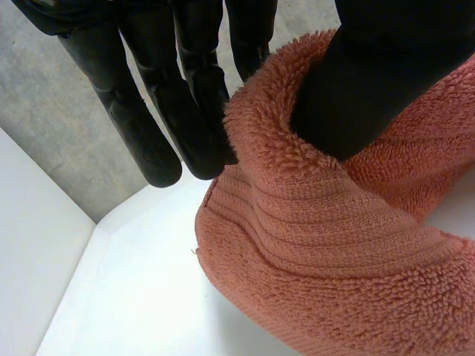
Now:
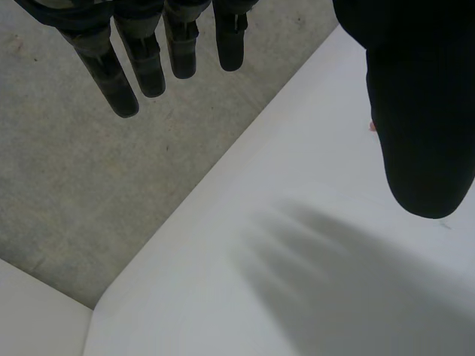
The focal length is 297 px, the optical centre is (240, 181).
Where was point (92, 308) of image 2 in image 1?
[96, 223]
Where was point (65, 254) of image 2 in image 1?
[82, 164]
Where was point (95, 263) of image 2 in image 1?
[108, 182]
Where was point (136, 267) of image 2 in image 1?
[146, 195]
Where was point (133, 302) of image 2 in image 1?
[138, 222]
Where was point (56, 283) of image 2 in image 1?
[68, 190]
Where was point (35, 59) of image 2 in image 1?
out of view
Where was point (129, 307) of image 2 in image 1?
[133, 226]
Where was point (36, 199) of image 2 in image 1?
[68, 104]
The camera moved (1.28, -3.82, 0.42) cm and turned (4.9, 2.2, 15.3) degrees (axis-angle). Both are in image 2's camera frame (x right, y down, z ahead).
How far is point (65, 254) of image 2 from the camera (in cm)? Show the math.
In image 1: (82, 164)
Lens distortion: small
Corrected for the turn = (82, 164) rotated by (-4.9, -2.2, -15.3) degrees = (71, 234)
Parallax in y = 234 - 254 = -20 px
Pixels from centre = 234 - 181 = 53 px
Depth = (focal length * move down - pixels from centre * move ahead) / parallax = (297 * (-3.82) - 53 * 0.42) / (-20) = (-1134.54 - 22.26) / (-20) = -1156.8 / (-20) = 57.8 cm
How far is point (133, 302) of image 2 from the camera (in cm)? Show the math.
In image 1: (138, 222)
Lens distortion: small
Corrected for the turn = (138, 222) rotated by (-4.9, -2.2, -15.3) degrees = (141, 277)
Parallax in y = 277 - 302 = -25 px
Pixels from centre = 277 - 181 = 96 px
Depth = (focal length * move down - pixels from centre * move ahead) / parallax = (297 * (-3.82) - 96 * 0.42) / (-25) = (-1134.54 - 40.32) / (-25) = -1174.86 / (-25) = 47.0 cm
